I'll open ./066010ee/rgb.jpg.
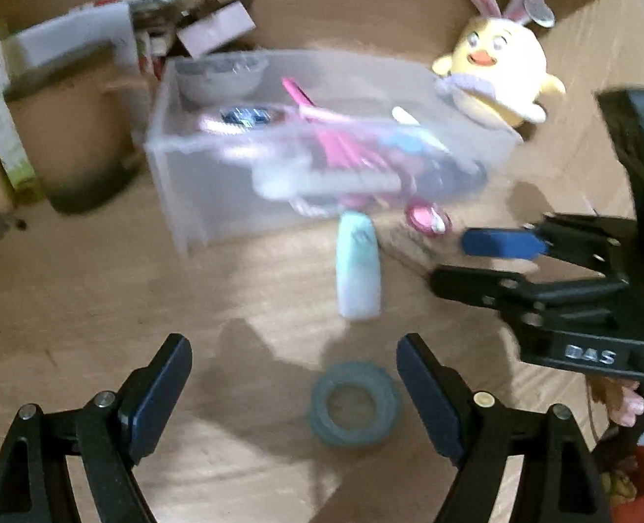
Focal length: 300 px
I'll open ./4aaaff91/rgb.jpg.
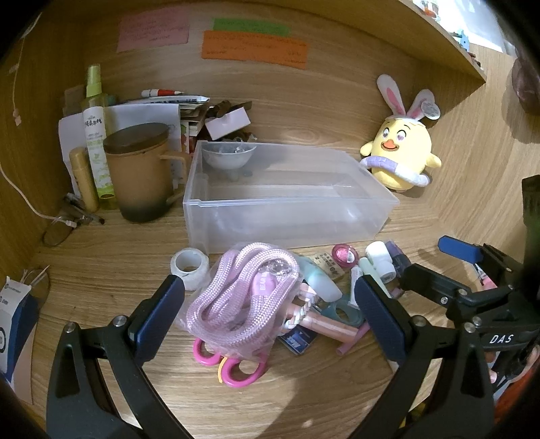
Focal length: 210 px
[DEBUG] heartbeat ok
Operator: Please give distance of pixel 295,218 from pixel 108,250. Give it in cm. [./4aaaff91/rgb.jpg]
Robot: 23.2
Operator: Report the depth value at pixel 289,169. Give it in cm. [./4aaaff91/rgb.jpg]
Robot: 34.9
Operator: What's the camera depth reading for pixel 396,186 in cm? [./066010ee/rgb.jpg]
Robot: 19.2
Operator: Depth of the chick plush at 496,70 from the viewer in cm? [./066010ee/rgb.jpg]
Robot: 28.8
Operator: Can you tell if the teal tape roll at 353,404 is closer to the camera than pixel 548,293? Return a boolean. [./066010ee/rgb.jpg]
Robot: false
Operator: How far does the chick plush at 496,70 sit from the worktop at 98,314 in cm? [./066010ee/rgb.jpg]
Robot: 48.1
